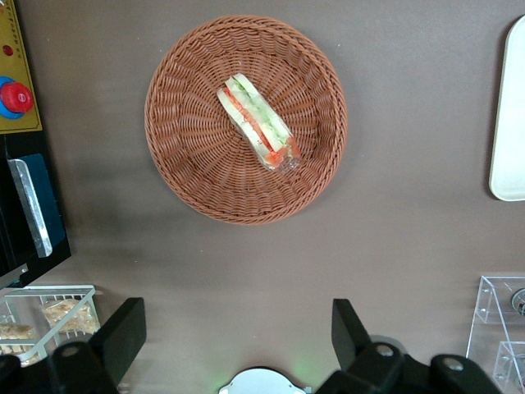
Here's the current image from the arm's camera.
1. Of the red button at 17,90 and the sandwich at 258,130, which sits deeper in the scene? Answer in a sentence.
Of the red button at 17,90 and the sandwich at 258,130, the more distant from the viewpoint is the red button.
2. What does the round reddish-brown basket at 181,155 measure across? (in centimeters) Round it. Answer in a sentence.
The round reddish-brown basket at 181,155 is roughly 29cm across.
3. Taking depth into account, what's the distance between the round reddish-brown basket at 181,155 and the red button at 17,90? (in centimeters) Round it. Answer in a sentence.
From the round reddish-brown basket at 181,155 to the red button at 17,90 it is 25cm.
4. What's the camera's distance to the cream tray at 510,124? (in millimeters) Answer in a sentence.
Relative to the camera, the cream tray at 510,124 sits at a depth of 464mm.
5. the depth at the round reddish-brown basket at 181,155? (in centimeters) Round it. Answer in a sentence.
Relative to the camera, the round reddish-brown basket at 181,155 sits at a depth of 51cm.
